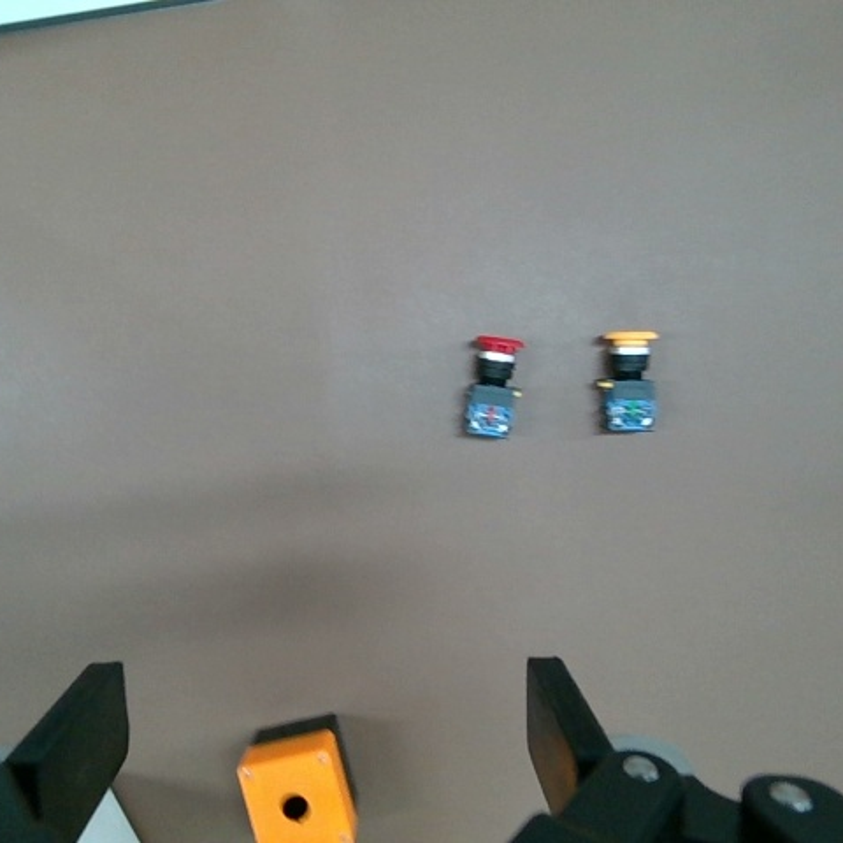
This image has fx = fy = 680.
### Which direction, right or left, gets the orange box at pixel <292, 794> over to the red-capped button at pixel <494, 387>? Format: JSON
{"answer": "right"}

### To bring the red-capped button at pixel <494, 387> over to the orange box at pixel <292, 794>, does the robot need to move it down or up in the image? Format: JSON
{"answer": "down"}

